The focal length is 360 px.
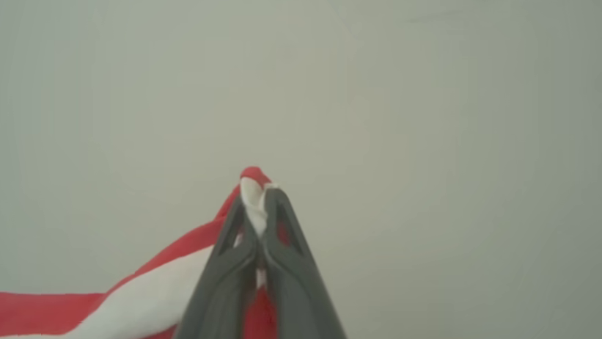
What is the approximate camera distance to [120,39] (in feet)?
1.665

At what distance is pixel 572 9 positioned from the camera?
0.399 meters

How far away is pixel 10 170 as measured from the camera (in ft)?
1.854

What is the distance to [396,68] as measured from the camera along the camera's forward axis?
0.454m

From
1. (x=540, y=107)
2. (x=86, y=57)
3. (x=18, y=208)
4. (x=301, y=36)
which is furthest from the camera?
(x=18, y=208)

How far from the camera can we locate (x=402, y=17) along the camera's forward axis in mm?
443

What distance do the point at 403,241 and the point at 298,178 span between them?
0.159m

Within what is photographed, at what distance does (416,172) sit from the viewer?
1.482 feet

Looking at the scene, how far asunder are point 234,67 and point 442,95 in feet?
0.878

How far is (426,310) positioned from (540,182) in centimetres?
20.7

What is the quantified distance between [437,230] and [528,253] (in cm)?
10.4

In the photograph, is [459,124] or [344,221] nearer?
[459,124]

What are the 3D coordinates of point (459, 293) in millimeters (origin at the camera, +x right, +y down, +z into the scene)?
(200, 157, 458)

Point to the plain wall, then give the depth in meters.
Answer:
[466, 82], 0.436 meters

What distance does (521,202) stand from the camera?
0.427 meters

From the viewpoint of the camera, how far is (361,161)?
1.535ft

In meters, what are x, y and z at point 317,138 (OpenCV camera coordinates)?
(0.022, -0.041, 0.486)

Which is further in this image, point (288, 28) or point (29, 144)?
point (29, 144)
